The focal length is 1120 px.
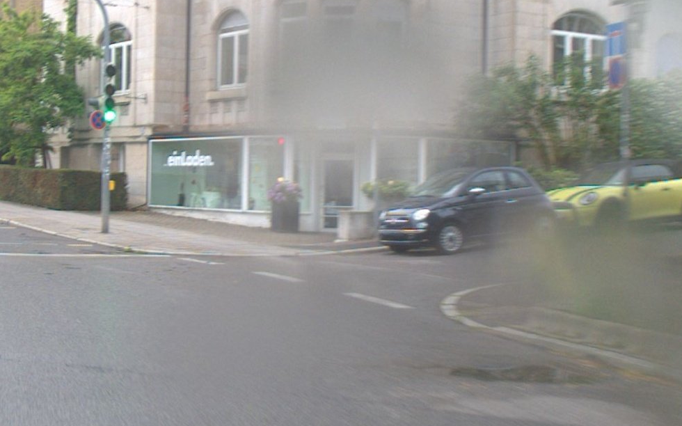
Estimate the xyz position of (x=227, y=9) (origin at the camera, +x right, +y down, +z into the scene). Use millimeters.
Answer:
(-3187, -5441, 31215)

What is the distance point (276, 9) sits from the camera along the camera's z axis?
94.1ft

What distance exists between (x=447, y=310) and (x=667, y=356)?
393 centimetres

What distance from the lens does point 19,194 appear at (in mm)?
33432

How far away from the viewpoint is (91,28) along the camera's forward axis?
3548 centimetres

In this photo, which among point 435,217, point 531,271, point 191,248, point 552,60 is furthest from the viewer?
point 552,60

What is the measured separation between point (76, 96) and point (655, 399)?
29.4m

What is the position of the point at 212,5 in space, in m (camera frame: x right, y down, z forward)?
(-3.67, -5.65, 31.81)

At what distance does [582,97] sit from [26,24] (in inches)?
759

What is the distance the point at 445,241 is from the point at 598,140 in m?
8.96

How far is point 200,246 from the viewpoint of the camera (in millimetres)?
22949

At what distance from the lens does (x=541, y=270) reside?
18186 mm

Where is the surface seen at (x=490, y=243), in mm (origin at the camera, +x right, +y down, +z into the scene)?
(2960, 568, 22761)

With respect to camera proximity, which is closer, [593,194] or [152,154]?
[593,194]

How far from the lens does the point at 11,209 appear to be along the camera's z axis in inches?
1284

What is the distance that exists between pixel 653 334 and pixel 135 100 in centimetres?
2516

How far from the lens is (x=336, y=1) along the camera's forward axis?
2811 centimetres

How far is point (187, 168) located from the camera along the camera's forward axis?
3046cm

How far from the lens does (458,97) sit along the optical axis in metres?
29.8

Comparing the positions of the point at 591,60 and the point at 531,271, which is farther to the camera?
the point at 591,60

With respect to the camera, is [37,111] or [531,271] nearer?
[531,271]

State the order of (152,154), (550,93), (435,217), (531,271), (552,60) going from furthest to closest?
(552,60) > (152,154) > (550,93) > (435,217) > (531,271)

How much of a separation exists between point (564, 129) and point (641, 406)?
23.1 meters
